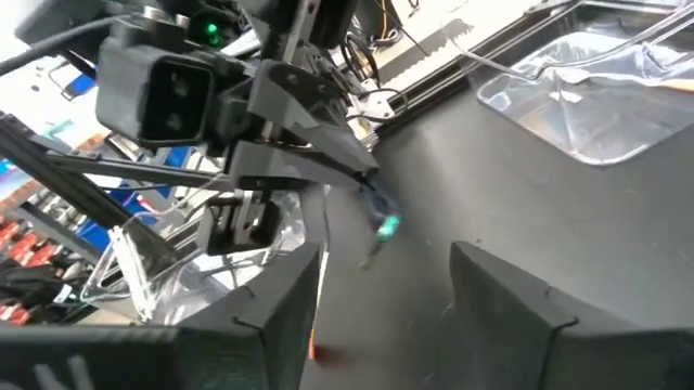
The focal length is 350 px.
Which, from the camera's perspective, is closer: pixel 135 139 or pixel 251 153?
pixel 135 139

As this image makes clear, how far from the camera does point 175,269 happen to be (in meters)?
0.530

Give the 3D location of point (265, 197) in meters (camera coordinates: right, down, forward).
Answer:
(-0.055, 0.001, 0.227)

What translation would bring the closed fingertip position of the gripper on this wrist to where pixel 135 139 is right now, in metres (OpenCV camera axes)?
(-0.115, -0.046, 0.060)

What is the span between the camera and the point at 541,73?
1.349 feet

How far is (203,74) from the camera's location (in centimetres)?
19.0

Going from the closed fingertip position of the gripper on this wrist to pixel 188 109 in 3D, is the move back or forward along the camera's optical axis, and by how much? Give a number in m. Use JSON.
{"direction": "forward", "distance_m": 0.080}

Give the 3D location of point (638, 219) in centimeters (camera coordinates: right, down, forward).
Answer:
(20.5, 1.6, 25.0)

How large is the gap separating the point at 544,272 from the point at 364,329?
0.496 feet

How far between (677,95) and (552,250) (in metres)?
0.180

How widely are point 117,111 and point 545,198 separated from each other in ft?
1.035

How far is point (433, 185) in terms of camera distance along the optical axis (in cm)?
39.2

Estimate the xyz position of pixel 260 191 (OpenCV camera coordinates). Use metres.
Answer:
(-0.055, -0.003, 0.214)

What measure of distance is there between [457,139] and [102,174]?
0.479 meters

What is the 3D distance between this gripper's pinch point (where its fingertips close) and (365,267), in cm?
25.4

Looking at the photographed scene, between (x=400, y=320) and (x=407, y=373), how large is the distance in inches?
1.74

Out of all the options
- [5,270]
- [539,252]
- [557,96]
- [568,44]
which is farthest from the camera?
[5,270]

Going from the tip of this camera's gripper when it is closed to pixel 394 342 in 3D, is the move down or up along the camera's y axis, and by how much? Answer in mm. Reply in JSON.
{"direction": "down", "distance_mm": 99}

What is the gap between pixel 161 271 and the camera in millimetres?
530

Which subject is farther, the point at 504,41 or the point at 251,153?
the point at 504,41

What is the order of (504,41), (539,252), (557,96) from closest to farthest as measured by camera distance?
(539,252), (557,96), (504,41)

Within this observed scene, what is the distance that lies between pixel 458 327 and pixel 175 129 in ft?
0.762

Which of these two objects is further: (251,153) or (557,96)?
(557,96)

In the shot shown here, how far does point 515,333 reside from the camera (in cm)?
7.3

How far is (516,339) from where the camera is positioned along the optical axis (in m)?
0.072

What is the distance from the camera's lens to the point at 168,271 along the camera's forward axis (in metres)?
0.532

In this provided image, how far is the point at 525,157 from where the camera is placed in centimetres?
35.0
